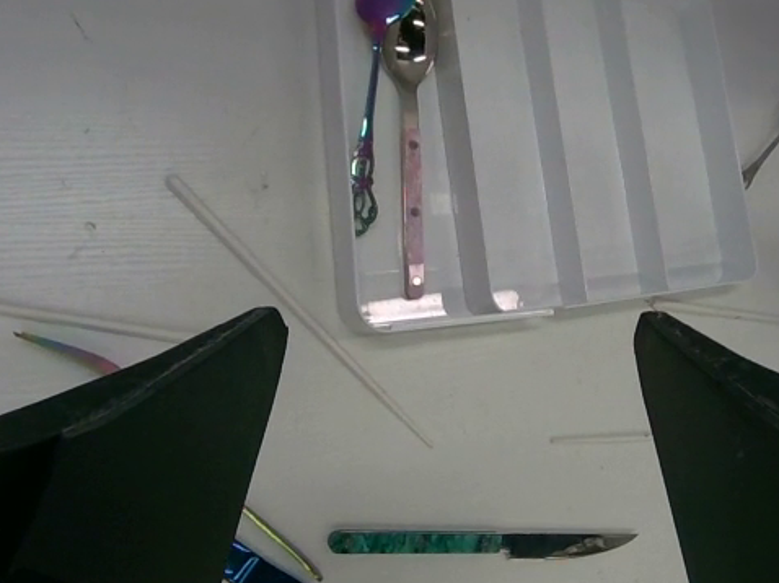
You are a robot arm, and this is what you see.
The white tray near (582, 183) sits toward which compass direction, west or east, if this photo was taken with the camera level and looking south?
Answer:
west
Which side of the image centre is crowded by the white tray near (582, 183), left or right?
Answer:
right
